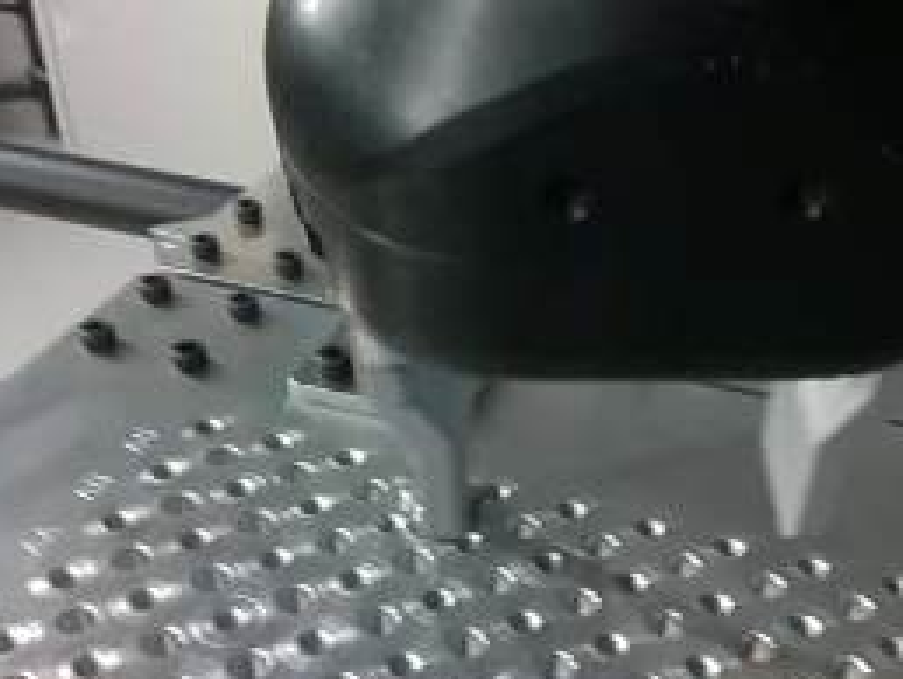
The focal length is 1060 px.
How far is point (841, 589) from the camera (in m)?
0.249
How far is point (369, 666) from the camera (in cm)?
22.3
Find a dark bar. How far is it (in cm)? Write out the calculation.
Pixel: (71, 187)
Edges: (4, 209), (16, 148)
Size in pixels = sqrt((16 - 4)^2 + (209 - 148)^2) = 62 px
Real size: about 2.8 cm
Distance from the camera = focal length * real size / size in pixels = 1060 * 2.8 / 62 = 47.9 cm
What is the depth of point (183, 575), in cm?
24.0
